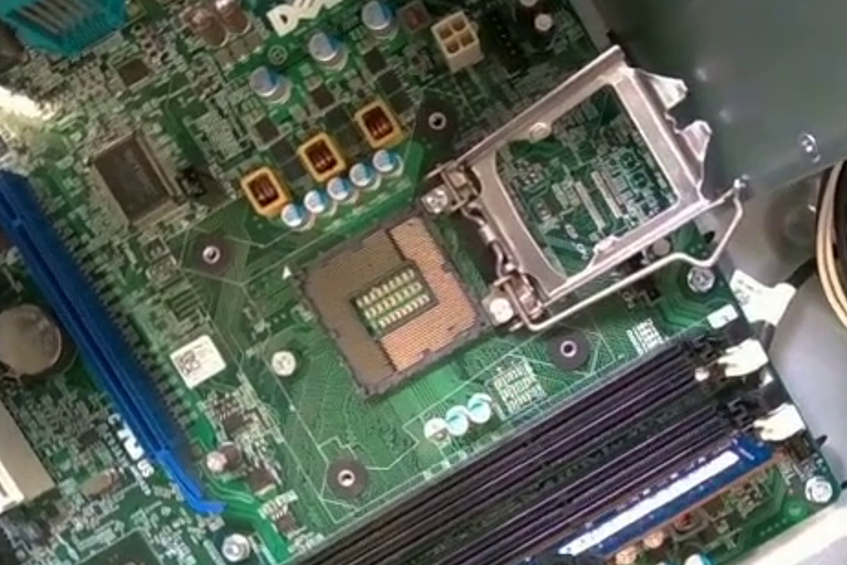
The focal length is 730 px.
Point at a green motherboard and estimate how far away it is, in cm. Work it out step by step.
Position in the image: (325, 391)
Endpoints: (81, 56), (412, 493)
Size in the image = sqrt((412 - 81)^2 + (493 - 56)^2) = 548 px
Physical size ≈ 15.7 cm
Distance from the camera = focal length * physical size / size in the image = 730 * 15.7 / 548 = 20.9 cm
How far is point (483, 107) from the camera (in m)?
0.207
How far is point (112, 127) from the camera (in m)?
0.205
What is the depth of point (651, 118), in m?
0.185
